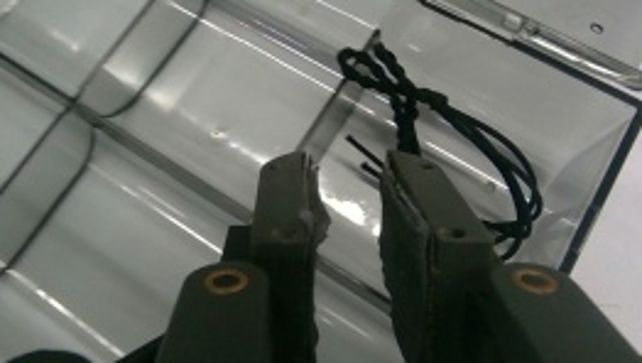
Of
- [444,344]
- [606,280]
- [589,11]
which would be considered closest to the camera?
[444,344]

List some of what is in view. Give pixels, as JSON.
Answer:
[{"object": "clear box", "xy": [30, 153]}, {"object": "black wire", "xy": [471, 133]}]

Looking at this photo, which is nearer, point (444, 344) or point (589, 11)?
point (444, 344)

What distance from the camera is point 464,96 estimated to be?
15.8cm

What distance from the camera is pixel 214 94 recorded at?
162mm

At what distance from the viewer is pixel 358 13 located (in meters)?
0.17

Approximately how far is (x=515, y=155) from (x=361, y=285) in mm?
57

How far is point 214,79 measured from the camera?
0.536 ft

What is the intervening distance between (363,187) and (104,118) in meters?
0.08

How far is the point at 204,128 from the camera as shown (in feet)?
0.52

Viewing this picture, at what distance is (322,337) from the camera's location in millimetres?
143

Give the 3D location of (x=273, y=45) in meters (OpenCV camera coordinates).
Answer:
(-0.015, -0.043, 0.166)

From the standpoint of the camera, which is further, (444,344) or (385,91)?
(385,91)

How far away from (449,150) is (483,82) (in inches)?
0.99

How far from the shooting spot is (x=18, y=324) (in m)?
0.15

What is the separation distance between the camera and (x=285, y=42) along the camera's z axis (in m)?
0.17

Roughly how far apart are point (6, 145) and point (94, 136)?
3.0cm

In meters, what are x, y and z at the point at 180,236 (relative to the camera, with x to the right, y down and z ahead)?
(-0.040, 0.016, 0.151)
